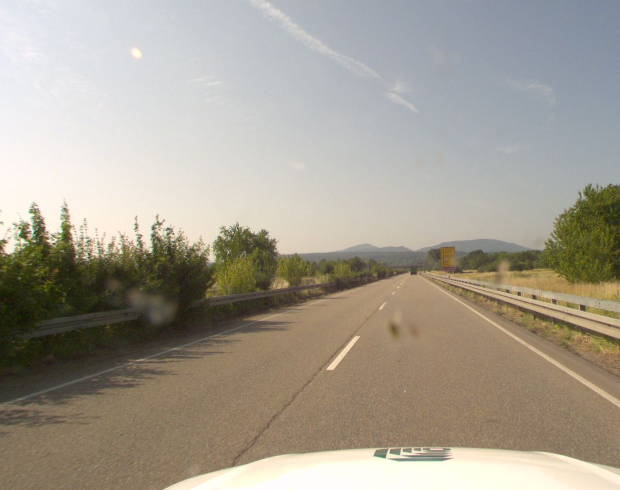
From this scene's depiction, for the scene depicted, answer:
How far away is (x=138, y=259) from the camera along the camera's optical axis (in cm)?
1308

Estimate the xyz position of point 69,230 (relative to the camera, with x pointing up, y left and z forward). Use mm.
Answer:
(250, 4890, 11281)

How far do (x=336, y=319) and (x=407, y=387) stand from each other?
31.2 feet

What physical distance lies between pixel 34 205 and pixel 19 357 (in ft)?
10.3

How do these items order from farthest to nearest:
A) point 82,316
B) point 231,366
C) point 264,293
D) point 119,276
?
point 264,293 → point 119,276 → point 82,316 → point 231,366

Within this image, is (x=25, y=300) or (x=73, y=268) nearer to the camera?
(x=25, y=300)

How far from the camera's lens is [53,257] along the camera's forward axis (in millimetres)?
9980

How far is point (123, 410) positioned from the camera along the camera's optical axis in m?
5.90

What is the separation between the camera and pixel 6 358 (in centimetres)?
911

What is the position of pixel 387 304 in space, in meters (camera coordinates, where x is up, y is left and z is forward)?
(-2.71, -3.72, 21.39)

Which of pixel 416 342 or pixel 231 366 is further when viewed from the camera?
pixel 416 342

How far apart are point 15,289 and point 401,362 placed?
6604 millimetres

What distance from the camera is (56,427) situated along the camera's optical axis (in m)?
5.39

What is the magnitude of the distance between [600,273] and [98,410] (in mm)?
35542

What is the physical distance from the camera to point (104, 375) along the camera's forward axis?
7.94 metres

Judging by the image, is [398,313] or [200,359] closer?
[200,359]

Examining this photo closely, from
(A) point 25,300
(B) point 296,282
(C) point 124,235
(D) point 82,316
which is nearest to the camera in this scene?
(A) point 25,300

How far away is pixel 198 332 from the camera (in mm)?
13554

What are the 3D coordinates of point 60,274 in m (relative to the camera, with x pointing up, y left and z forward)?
(-0.63, 4.82, 10.68)

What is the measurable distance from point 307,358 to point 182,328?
7047 mm

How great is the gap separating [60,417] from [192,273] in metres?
8.77

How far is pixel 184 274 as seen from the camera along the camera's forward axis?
14722 mm

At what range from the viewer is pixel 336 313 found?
1736 cm
